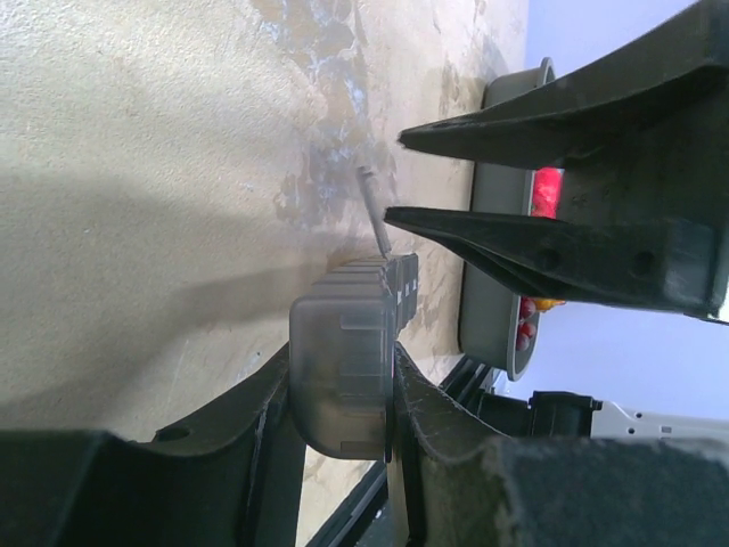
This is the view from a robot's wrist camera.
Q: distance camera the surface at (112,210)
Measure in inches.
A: 4.8 in.
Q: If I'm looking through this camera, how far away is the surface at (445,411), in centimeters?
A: 8.7 cm.
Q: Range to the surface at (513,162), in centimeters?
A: 19.7 cm.
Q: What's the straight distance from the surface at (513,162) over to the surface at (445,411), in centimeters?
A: 14.3 cm.
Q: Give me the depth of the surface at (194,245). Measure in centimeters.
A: 15.0 cm.
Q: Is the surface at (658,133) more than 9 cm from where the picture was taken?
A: Yes.
